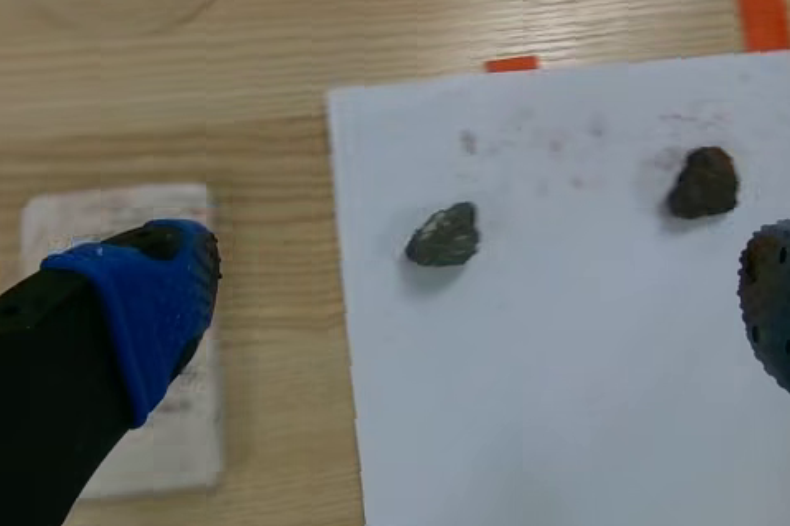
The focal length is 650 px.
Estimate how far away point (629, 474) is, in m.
0.232
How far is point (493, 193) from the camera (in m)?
0.239
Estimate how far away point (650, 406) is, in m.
0.235
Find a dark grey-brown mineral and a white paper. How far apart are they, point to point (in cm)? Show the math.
Dark grey-brown mineral: pixel (447, 238), depth ≈ 22.0 cm
White paper: pixel (584, 455), depth ≈ 23.2 cm
Difference in the image plane ≈ 9.2 cm
Depth difference = 23.2 - 22.0 = 1.2 cm
Straight-line distance = √(difference in the image plane² + depth difference²) = √(9.2² + 1.2²) = 9.3 cm
